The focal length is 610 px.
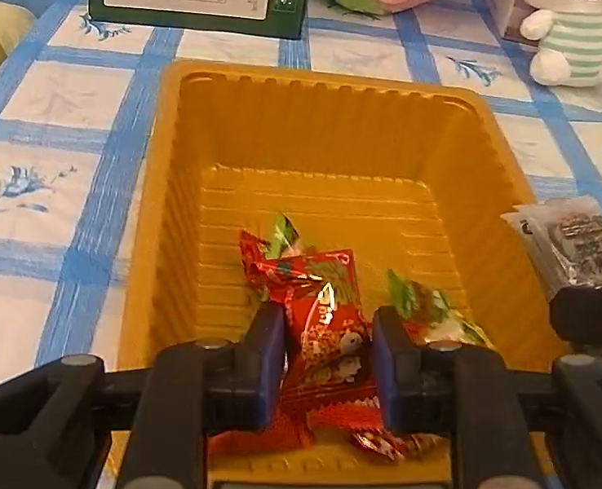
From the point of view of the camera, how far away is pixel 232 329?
317 millimetres

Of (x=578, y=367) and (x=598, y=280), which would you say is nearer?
(x=578, y=367)

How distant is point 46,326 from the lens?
299mm

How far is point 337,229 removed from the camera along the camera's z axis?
0.381m

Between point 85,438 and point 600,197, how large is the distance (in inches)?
17.62

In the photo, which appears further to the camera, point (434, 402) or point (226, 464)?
point (226, 464)

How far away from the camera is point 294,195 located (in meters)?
0.395

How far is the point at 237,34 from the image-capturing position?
1.739 feet

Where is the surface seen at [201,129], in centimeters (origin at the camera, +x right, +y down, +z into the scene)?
(-6.4, -7.3, 38.1)

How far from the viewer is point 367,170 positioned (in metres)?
0.414

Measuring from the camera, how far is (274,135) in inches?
15.51

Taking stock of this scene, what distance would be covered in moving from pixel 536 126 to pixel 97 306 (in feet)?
1.264

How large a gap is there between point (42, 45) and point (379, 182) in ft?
1.028

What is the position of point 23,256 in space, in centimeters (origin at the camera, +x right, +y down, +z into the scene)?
(-16.0, 1.0, 32.6)

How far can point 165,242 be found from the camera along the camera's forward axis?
27.9 centimetres

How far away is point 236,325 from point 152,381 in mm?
231
